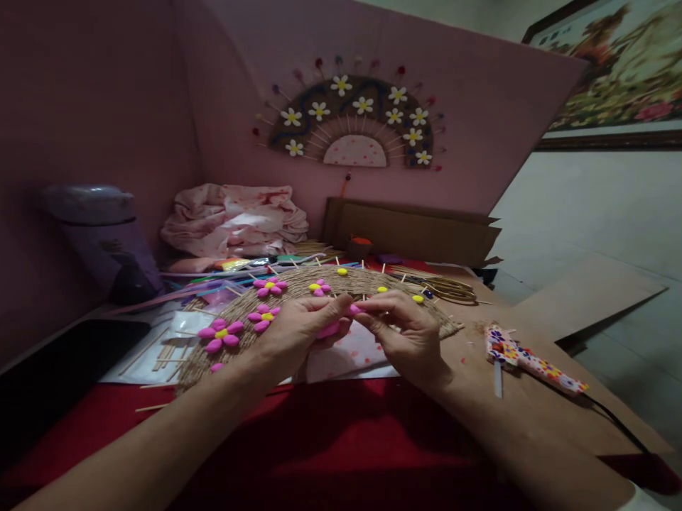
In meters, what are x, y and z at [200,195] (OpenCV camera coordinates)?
(-0.274, -0.157, 0.442)

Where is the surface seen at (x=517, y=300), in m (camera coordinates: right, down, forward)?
(1.129, 0.381, 1.396)

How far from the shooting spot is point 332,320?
0.713 ft

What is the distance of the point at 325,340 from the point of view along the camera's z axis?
0.758 ft

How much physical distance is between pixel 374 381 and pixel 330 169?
1.818 feet

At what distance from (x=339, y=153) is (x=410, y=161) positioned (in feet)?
0.56

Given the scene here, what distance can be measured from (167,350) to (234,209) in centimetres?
33.9

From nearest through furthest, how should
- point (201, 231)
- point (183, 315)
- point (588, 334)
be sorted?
point (183, 315), point (201, 231), point (588, 334)

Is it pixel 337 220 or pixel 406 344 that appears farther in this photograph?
pixel 337 220

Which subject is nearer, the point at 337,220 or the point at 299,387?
the point at 299,387

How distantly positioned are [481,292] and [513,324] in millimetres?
1273

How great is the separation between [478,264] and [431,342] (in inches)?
23.25

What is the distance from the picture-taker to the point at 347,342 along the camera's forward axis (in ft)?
0.96

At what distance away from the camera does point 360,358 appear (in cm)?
28.6

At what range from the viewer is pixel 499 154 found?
53.1 centimetres

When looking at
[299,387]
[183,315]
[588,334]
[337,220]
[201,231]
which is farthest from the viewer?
[588,334]

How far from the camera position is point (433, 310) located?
1.260ft

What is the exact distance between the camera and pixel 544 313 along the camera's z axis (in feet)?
4.07

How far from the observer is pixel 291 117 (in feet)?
1.48

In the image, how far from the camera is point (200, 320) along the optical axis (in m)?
0.32

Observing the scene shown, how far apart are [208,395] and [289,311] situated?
0.324 ft

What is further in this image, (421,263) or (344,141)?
(421,263)

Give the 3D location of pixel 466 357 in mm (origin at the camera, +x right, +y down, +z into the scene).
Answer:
(187, 202, 327)
